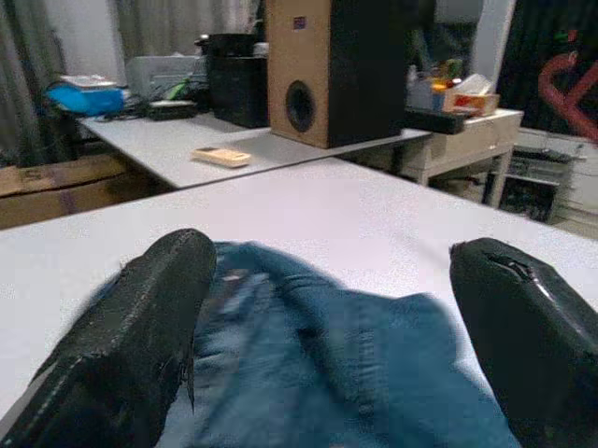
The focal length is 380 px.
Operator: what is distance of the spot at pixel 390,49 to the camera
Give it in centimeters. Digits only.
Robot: 82.7
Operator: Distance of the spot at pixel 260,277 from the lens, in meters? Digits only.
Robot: 0.254
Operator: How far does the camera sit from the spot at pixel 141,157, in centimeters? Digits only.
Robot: 76.0
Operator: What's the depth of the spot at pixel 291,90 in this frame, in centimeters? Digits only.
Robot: 85.7
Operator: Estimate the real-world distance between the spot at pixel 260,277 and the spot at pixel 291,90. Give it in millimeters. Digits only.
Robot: 692
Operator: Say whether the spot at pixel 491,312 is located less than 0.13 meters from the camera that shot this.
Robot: Yes.
